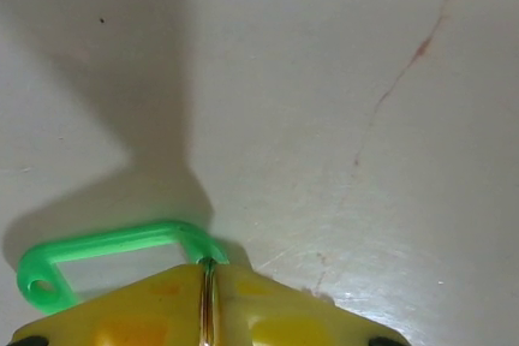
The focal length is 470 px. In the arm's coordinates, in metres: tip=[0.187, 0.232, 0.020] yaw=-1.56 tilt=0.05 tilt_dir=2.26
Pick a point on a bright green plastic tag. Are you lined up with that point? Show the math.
Bright green plastic tag: pixel (111, 242)
Where the gripper would land: (211, 263)
Gap right in the picture ≈ -0.021 m
Gap up in the picture ≈ 0.004 m
Picture right, in the arm's axes = (cos(yaw), sin(yaw)) = (cos(-1.56), sin(-1.56)) = (0.011, -1.000)
Picture up, in the arm's axes = (-sin(yaw), cos(yaw)) = (1.000, 0.011)
Move = gap right × picture right + gap up × picture up = -0.021 × (0.011, -1.000) + 0.004 × (1.000, 0.011) = (0.004, 0.021) m
Goal = tip + move = (0.187, 0.232) + (0.004, 0.021) = (0.191, 0.253) m
Distance to move = √(0.004² + 0.021²) = 0.021 m
Lined up (within 0.02 m)? 0.021 ≥ 0.02, so no
